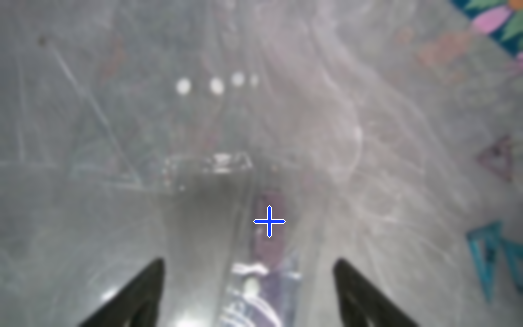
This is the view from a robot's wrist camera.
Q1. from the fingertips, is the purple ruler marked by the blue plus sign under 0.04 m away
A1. no

